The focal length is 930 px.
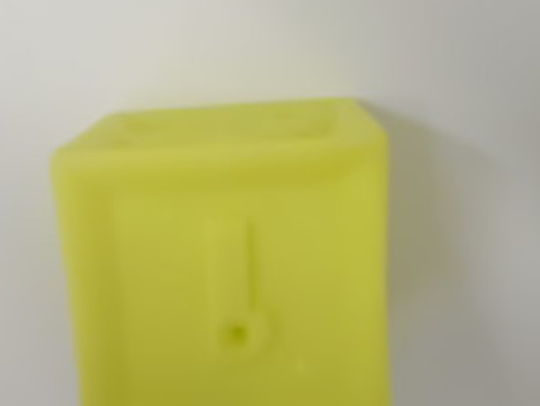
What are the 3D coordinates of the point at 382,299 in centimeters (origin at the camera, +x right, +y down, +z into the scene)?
(1.9, 1.6, 15.8)

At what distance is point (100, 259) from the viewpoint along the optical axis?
0.156 meters

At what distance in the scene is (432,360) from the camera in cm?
21.3

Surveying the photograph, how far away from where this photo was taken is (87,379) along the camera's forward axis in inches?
6.29

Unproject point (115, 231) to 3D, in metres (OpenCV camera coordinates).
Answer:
(-0.026, 0.005, 0.155)

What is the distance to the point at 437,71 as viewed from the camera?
7.86 inches

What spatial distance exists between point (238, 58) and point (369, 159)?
0.056 meters

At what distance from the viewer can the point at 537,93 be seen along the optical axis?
20.1 centimetres

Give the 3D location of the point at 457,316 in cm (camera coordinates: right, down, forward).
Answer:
(4.2, 2.6, 21.0)

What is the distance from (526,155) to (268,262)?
0.243 feet

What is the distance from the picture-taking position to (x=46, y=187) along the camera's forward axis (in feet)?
0.668

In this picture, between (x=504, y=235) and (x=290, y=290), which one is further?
(x=504, y=235)

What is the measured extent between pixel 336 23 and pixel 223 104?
29 mm

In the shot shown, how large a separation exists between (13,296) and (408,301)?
0.089 meters

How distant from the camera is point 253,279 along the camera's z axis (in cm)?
15.9

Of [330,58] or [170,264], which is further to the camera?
[330,58]

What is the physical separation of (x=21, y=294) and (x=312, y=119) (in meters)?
0.080

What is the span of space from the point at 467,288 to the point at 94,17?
0.328ft

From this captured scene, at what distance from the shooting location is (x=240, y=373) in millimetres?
162

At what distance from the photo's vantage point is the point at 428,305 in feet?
0.689

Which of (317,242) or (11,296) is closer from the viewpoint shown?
(317,242)
